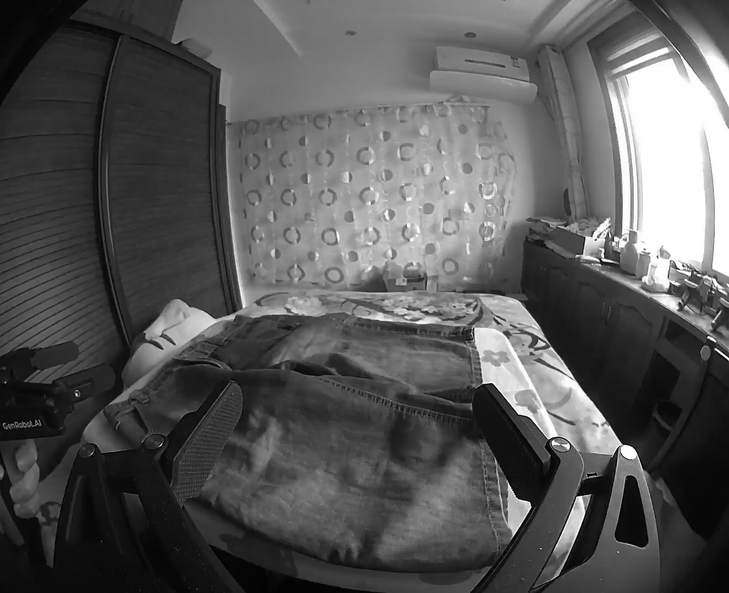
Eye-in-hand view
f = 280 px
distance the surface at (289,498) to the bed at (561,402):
79 cm.
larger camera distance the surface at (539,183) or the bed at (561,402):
The surface at (539,183).
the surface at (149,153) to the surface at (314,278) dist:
168 cm.
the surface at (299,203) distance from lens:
211 cm.
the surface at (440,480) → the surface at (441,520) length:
5 cm.
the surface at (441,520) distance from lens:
19 cm.
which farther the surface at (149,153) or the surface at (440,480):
The surface at (149,153).
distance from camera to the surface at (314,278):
232 cm.
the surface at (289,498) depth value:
21 cm.
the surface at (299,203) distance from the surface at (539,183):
199 cm.
